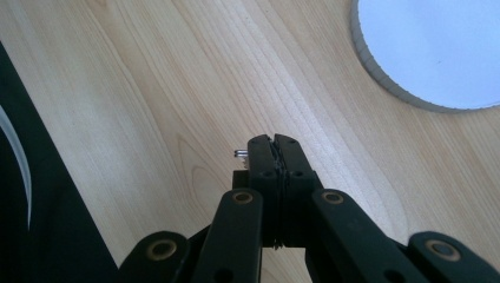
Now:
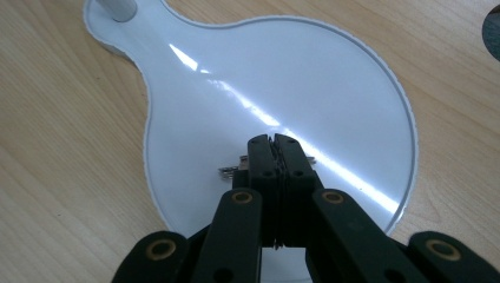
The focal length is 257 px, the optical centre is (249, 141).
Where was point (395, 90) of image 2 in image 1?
out of view
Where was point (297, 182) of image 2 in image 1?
on the gripper
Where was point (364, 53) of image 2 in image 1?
out of view
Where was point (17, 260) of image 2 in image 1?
[224, 31]
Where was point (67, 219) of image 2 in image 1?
[272, 16]
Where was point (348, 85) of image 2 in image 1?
out of view
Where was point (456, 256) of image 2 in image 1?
on the gripper
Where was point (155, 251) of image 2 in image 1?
on the gripper
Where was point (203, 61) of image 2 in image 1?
out of view
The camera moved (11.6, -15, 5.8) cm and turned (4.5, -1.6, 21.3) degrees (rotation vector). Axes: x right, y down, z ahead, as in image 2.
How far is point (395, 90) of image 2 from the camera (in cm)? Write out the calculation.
Same point in image 1: out of view, so can't triangulate
Depth: about 15.7 cm
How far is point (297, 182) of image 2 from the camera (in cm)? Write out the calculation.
Same point in image 1: it moves with the camera, so can't triangulate
Depth: about 8.0 cm
